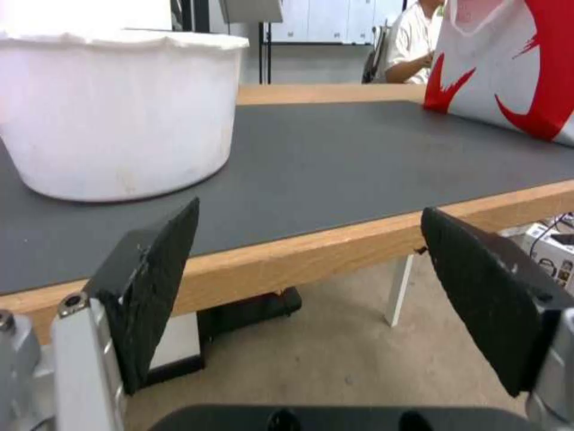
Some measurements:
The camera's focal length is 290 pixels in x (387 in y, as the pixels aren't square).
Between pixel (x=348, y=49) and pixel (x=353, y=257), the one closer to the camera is pixel (x=353, y=257).
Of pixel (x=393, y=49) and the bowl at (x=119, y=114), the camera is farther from pixel (x=393, y=49).
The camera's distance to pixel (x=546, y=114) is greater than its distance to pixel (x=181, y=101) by one hundred ninety-seven millimetres.
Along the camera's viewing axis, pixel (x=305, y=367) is one thousand one hundred eleven millimetres out.
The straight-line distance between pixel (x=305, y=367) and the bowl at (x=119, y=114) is one thousand thirty-one millimetres.
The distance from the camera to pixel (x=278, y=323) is one thousand two hundred fifty-one millimetres.
